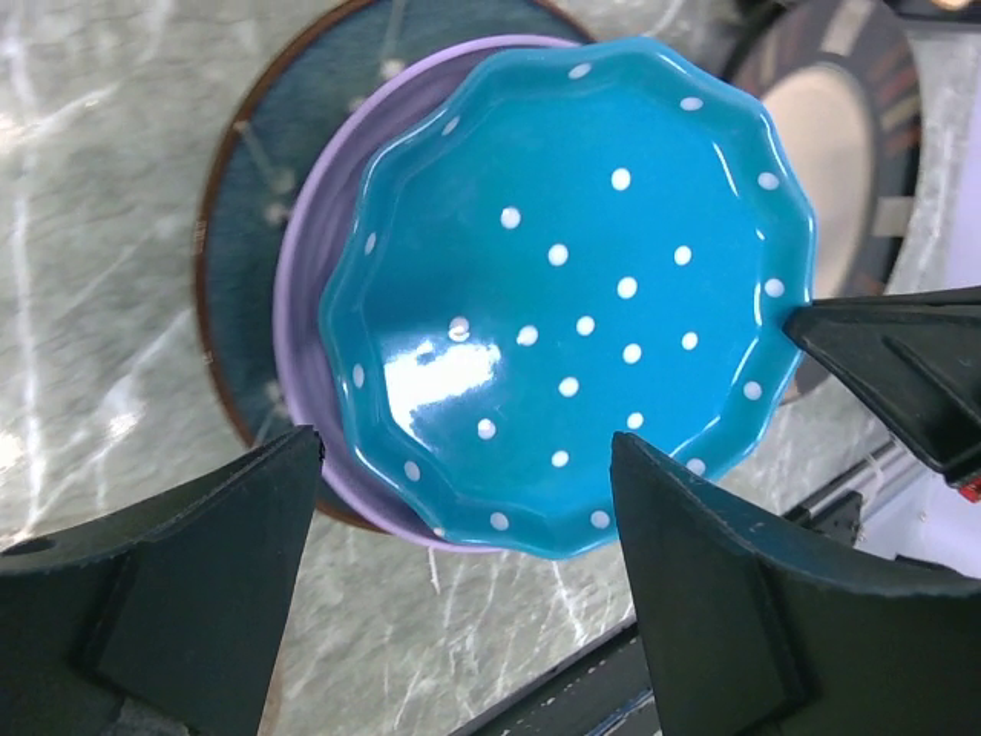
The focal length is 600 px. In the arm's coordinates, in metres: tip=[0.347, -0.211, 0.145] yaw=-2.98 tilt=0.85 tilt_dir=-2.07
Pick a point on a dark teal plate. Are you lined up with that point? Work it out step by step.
Dark teal plate: at (246, 230)
Spot straight below the gripper: (357, 382)
Error right in the image ≈ -0.018 m
Error up in the image ≈ 0.051 m
Image right, in the arm's axes = (cos(yaw), sin(yaw)) = (cos(-2.98), sin(-2.98)) = (-0.987, -0.161)
Image up, in the arm's axes = (-sin(yaw), cos(yaw)) = (0.161, -0.987)
Move = error right × image right + error up × image up = -0.018 × (-0.987, -0.161) + 0.051 × (0.161, -0.987) = (0.026, -0.047) m
Goal = tip + move = (0.347, -0.211) + (0.026, -0.047) = (0.373, -0.258) m
Length of the move = √(0.026² + (-0.047)²) = 0.054 m
Lined up (within 0.02 m)? 0.054 ≥ 0.02, so no
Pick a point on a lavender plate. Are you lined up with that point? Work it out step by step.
Lavender plate: at (302, 330)
Spot straight below the gripper: (357, 382)
Error right in the image ≈ -0.015 m
Error up in the image ≈ 0.019 m
Image right, in the arm's axes = (cos(yaw), sin(yaw)) = (cos(-2.98), sin(-2.98)) = (-0.987, -0.161)
Image up, in the arm's axes = (-sin(yaw), cos(yaw)) = (0.161, -0.987)
Move = error right × image right + error up × image up = -0.015 × (-0.987, -0.161) + 0.019 × (0.161, -0.987) = (0.018, -0.016) m
Goal = tip + move = (0.347, -0.211) + (0.018, -0.016) = (0.365, -0.227) m
Length of the move = √(0.018² + (-0.016)²) = 0.024 m
Lined up (within 0.02 m)? 0.024 ≥ 0.02, so no
